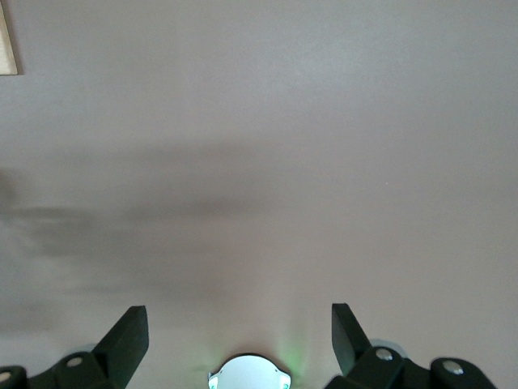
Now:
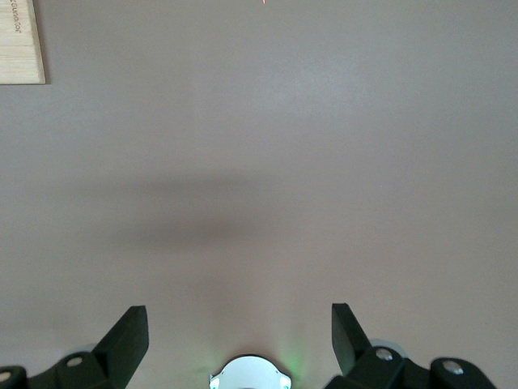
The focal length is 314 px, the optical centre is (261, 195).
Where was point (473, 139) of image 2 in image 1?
[488, 133]
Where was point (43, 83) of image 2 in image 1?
[14, 73]
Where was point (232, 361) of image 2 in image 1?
[231, 360]
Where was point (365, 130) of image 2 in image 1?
[371, 123]
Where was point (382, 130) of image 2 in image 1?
[390, 123]
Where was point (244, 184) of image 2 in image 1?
[239, 182]
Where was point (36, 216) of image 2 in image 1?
[20, 217]
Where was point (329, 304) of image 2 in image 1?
[329, 302]
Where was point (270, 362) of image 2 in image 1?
[269, 361]
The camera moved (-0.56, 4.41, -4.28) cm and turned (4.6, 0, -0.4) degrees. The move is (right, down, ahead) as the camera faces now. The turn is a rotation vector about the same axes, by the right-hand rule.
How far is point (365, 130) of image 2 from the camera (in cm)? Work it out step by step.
Match in image 1: (371, 123)
Lens distortion: small
Without the rotation = (371, 123) rotated by (-4.6, 0, 0.4) degrees = (370, 150)
Parallax in y = 150 − 130 = 20 px
Pixels from centre = 150 − 195 = -45 px
Depth = (focal length × move down − pixels from centre × move ahead) ÷ parallax = (314 × 4.41 − (-45) × (-4.28)) ÷ 20 = (1384.74 − 192.6) ÷ 20 = 1192.14 ÷ 20 = 59.6 cm
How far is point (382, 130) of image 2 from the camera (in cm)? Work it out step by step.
Match in image 1: (390, 123)
Lens distortion: small
Without the rotation = (390, 123) rotated by (-4.6, 0, 0.4) degrees = (388, 150)
Parallax in y = 150 − 130 = 20 px
Pixels from centre = 150 − 195 = -45 px
Depth = (focal length × move down − pixels from centre × move ahead) ÷ parallax = (314 × 4.41 − (-45) × (-4.28)) ÷ 20 = (1384.74 − 192.6) ÷ 20 = 1192.14 ÷ 20 = 59.6 cm
